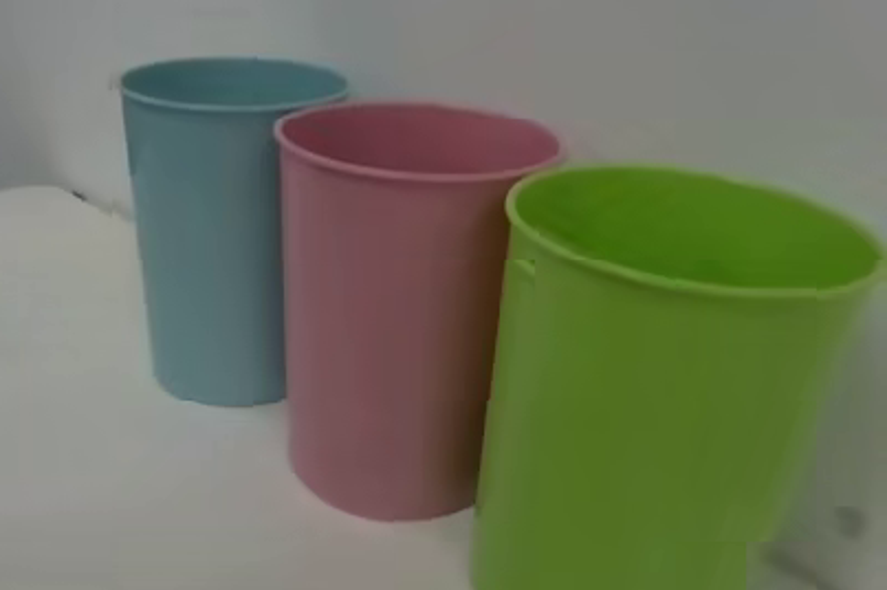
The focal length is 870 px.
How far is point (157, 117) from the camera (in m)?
0.550
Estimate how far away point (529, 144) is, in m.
0.531
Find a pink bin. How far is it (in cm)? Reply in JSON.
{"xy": [406, 313], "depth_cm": 47.5}
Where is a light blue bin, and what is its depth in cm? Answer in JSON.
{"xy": [223, 236], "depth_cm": 58.3}
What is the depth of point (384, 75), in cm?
62.8
